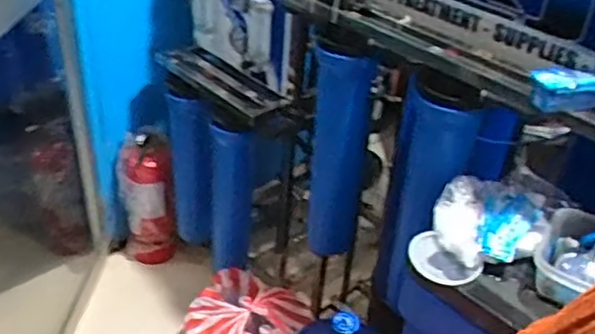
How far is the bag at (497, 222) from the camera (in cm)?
102.5
